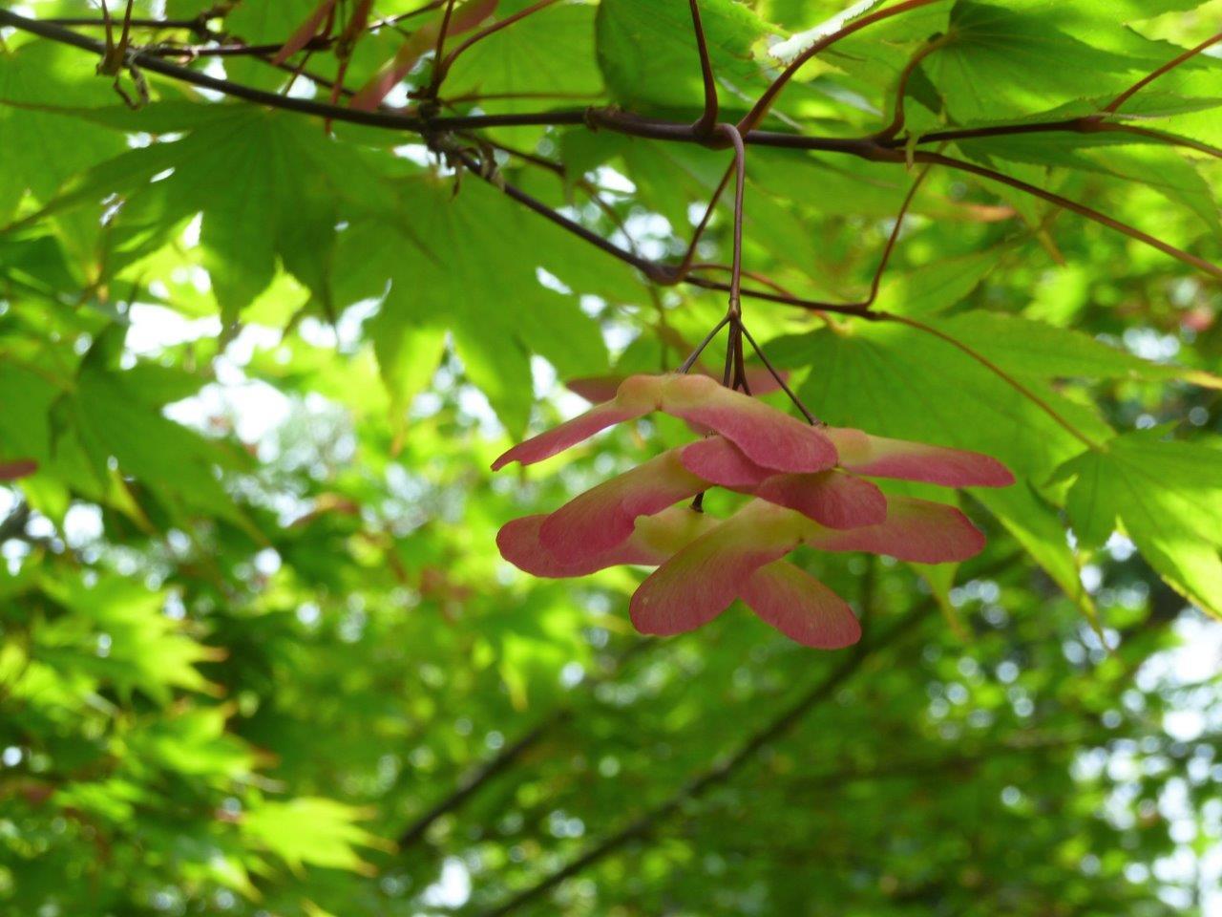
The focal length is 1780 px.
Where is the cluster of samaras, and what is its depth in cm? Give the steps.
Position in the image: (760, 528)
Endpoints: (500, 532), (1009, 480)
Size in pixels = sqrt((1009 - 500)^2 + (532 - 480)^2) = 512 px
Actual size ≈ 5.9 cm
Depth = focal length * actual size / size in pixels = 1780 * 5.9 / 512 = 20.5 cm
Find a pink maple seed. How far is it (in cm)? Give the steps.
Position in the image: (698, 409)
Endpoints: (502, 455), (830, 440)
Size in pixels = sqrt((830 - 502)^2 + (455 - 440)^2) = 328 px
Actual size ≈ 3.6 cm
Depth = focal length * actual size / size in pixels = 1780 * 3.6 / 328 = 19.5 cm
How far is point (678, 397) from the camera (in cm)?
20.2
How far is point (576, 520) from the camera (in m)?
0.201
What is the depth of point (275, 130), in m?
0.312
